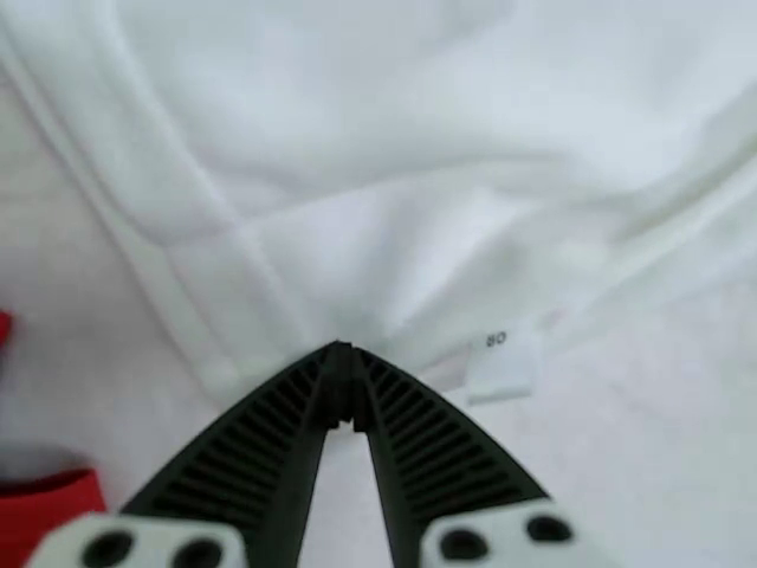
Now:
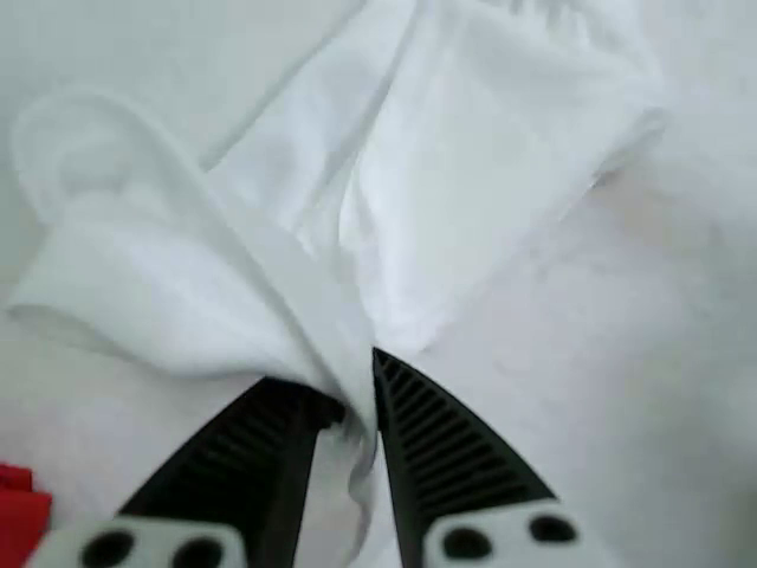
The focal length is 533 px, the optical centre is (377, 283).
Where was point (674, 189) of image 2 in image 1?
out of view
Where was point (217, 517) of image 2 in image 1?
on the gripper
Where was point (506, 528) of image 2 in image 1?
on the gripper
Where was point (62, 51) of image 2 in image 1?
out of view
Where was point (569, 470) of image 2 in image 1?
out of view
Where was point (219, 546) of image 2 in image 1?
on the gripper
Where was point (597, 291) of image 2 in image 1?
out of view
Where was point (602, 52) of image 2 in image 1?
out of view
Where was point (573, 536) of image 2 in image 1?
on the gripper
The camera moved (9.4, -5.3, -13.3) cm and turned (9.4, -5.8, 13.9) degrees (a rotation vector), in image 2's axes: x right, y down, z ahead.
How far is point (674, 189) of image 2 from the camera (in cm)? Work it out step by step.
Same point in image 1: out of view, so can't triangulate
Depth ≈ 22.3 cm
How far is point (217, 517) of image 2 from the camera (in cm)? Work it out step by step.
Same point in image 1: it moves with the camera, so can't triangulate
Depth ≈ 9.3 cm
